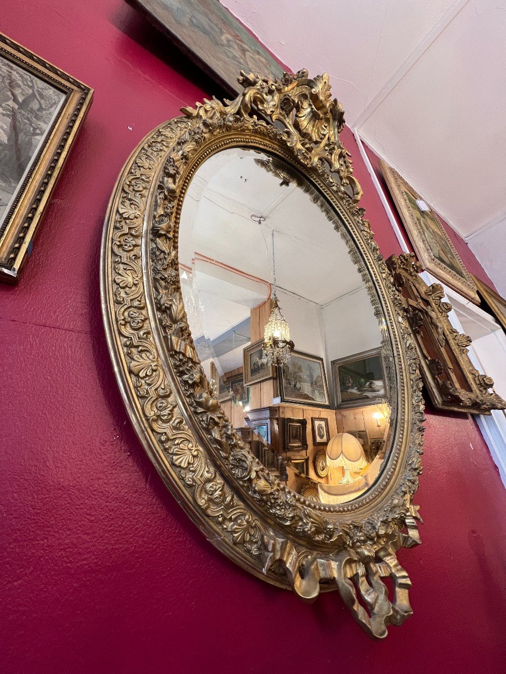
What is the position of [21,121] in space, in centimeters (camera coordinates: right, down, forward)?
(-37, -34, 52)

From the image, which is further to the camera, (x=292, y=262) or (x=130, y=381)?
(x=292, y=262)

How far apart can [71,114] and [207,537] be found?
730 mm

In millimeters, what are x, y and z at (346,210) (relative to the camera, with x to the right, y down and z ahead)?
(296, -402, 1026)

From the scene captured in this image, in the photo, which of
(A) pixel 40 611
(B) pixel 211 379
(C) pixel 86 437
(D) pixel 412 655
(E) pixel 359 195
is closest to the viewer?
(A) pixel 40 611

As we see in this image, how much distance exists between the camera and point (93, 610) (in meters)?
0.35

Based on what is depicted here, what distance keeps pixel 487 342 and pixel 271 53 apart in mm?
2146

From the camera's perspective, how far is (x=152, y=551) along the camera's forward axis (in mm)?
412

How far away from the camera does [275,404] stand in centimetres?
59

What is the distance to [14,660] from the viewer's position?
0.99ft

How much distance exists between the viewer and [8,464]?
14.4 inches

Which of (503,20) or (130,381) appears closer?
(130,381)

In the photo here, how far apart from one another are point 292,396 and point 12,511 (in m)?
0.44

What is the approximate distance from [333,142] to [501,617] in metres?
1.43

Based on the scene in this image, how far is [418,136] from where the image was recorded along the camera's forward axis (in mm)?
2035

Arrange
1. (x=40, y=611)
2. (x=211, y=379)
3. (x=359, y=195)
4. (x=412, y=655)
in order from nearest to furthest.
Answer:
(x=40, y=611) < (x=211, y=379) < (x=412, y=655) < (x=359, y=195)

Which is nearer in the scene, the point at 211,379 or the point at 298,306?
the point at 211,379

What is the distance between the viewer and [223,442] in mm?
457

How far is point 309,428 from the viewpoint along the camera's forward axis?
0.62 m

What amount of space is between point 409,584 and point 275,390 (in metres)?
0.36

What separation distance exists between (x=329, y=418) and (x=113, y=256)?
0.50 meters

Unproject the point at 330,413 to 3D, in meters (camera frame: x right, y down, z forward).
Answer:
(0.16, 0.16, 0.66)

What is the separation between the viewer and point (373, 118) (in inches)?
75.3
